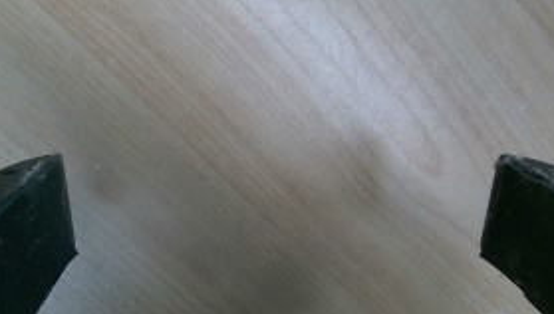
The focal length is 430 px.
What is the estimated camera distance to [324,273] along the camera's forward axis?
123 mm

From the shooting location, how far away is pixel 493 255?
89mm

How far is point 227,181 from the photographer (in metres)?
0.115

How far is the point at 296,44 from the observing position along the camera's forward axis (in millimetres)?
114

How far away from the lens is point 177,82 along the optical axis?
110 mm

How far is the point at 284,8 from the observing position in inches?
4.42

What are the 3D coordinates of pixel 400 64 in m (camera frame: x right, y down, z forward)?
(0.033, -0.025, 0.119)

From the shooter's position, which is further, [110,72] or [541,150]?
[541,150]

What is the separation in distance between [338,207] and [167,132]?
5.1 cm

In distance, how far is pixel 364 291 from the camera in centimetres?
12.6

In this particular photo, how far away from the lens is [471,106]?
125mm

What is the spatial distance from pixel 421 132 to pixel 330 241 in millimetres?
40

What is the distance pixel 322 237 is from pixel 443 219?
37 mm

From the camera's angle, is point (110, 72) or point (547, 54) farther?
point (547, 54)

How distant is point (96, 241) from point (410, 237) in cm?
8.8

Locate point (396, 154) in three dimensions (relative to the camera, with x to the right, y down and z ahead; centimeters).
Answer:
(3.3, -0.1, 12.3)

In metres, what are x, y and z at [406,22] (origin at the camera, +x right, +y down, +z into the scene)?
(0.035, -0.036, 0.118)

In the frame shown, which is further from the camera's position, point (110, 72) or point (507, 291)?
point (507, 291)

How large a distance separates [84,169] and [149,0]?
1.81 inches

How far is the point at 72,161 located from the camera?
10.7 cm
